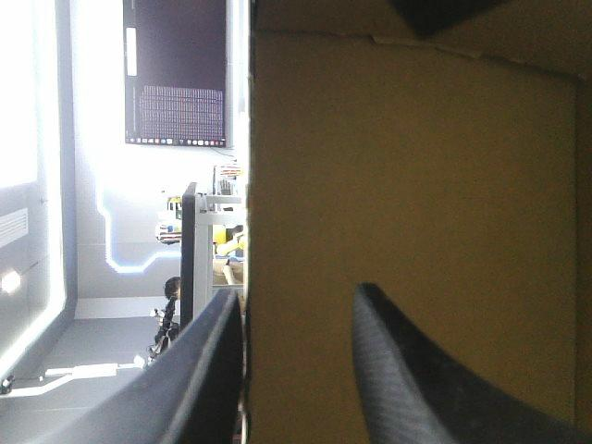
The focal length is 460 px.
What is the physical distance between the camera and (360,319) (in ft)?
0.346

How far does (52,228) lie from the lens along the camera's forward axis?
4.503m

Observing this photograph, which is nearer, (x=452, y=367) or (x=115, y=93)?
(x=452, y=367)

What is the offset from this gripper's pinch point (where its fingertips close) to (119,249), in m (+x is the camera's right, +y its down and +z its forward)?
(-1.832, 0.501, 4.758)

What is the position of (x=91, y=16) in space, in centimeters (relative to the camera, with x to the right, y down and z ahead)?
(-199.9, -182.2, 459.2)

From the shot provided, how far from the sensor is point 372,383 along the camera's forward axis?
0.097 meters

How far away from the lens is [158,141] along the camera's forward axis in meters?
4.837

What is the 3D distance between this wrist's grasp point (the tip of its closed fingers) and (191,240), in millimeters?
2298

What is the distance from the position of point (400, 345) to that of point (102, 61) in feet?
16.939

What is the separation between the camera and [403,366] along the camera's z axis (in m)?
0.079

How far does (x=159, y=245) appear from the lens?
4.962 metres

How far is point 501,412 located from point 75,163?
514.7 centimetres

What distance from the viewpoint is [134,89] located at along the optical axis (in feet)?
15.676

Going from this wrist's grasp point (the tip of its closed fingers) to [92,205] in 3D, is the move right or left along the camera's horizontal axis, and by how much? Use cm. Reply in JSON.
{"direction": "left", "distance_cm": 206.9}

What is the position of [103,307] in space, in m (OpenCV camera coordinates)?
(-2.009, 1.153, 4.896)

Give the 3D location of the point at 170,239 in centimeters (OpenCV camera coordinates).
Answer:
(-132.6, 43.6, 499.4)

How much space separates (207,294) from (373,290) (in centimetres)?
239.7

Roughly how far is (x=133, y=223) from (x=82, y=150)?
2.949ft

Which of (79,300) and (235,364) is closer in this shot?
(235,364)

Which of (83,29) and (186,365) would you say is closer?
(186,365)

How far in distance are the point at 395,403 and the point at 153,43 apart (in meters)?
5.238

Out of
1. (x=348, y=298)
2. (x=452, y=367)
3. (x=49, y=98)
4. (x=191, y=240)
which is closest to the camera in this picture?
(x=452, y=367)

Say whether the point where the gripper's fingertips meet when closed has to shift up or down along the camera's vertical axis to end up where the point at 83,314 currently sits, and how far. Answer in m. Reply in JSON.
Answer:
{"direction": "down", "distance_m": 1.178}

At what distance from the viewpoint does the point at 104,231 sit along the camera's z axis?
4.822 metres

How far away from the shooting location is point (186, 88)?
16.192 ft

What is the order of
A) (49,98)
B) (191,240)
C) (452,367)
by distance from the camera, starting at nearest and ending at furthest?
(452,367) → (191,240) → (49,98)
